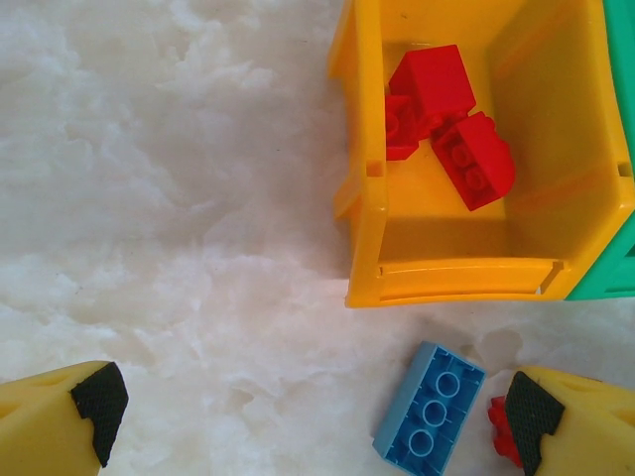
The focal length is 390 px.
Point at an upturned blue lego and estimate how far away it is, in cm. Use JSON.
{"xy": [429, 405], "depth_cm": 20.3}
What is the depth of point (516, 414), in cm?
9.0
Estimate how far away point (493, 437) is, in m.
0.222
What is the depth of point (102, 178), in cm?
21.8
